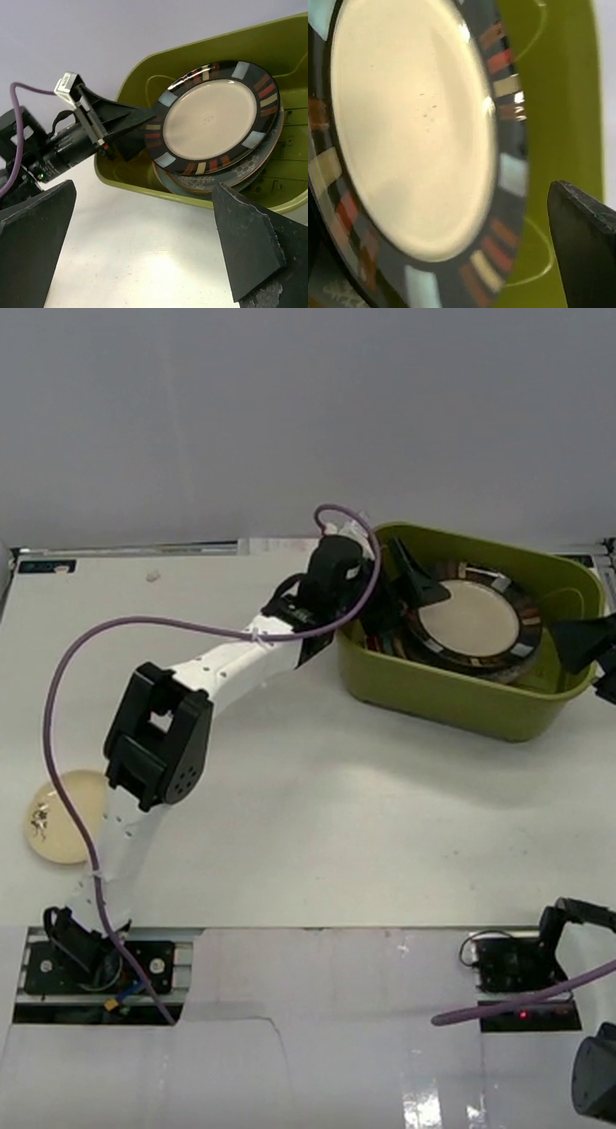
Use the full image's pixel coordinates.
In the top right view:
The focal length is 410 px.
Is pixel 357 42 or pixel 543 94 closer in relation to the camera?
pixel 357 42

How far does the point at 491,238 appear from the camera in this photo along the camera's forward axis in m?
0.230

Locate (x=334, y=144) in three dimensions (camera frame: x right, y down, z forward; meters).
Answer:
(-0.048, -0.003, 0.149)

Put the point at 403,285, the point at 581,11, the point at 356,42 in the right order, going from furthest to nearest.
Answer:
the point at 581,11, the point at 356,42, the point at 403,285

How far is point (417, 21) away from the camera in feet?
0.696

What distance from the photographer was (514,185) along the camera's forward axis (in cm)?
27.1

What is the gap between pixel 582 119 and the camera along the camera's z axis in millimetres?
360

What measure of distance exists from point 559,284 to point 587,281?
0.235 metres

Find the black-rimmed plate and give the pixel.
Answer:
[412,108]

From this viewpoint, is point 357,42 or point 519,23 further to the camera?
point 519,23

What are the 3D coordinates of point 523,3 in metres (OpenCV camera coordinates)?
(0.053, -0.130, 0.347)

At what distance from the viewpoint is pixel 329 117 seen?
0.148 m

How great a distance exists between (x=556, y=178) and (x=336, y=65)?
0.851 ft

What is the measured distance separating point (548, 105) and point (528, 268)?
14.6 cm

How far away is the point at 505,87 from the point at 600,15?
0.286 metres

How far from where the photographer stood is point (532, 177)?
15.15 inches

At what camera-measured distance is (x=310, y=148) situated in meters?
0.132

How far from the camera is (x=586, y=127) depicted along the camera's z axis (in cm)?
35.9
